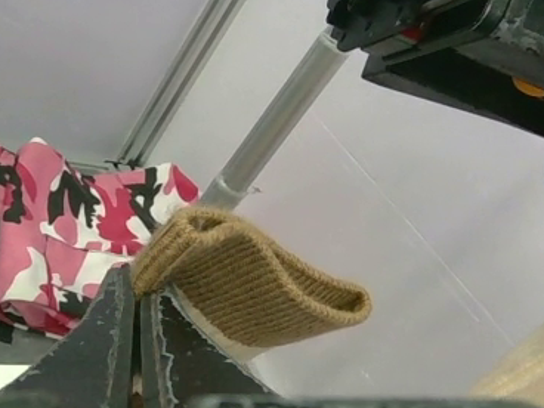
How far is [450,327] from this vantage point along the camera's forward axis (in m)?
0.61

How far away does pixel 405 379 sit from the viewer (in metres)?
0.63

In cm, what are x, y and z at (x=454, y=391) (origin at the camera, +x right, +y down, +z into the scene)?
(15.7, 16.5, 60.3)

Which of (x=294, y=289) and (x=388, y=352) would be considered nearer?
(x=294, y=289)

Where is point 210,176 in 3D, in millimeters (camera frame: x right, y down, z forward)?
(-83, -36, 845)

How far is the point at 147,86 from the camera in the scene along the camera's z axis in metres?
0.89

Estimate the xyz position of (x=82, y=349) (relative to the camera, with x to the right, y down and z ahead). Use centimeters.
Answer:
(-2.8, 2.1, 9.0)

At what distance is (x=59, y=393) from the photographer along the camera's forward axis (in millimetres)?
73

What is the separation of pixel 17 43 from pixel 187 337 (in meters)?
0.73

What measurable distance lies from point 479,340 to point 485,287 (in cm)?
4.6

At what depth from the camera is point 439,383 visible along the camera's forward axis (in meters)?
0.61

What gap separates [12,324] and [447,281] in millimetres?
400

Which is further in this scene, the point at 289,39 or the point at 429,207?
the point at 289,39

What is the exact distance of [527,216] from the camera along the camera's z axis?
1.909 ft

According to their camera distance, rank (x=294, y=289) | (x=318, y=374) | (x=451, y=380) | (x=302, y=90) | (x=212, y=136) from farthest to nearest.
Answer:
(x=212, y=136) → (x=318, y=374) → (x=451, y=380) → (x=302, y=90) → (x=294, y=289)

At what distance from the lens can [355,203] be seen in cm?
69.3

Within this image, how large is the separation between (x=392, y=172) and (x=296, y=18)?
23.1cm

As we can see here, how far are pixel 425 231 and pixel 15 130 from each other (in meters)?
0.53

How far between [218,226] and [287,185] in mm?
635

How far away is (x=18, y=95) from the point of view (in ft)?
2.58

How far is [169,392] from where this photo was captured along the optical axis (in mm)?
76

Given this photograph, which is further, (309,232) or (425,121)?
(309,232)

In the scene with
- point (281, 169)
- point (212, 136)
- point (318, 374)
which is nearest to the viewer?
point (318, 374)
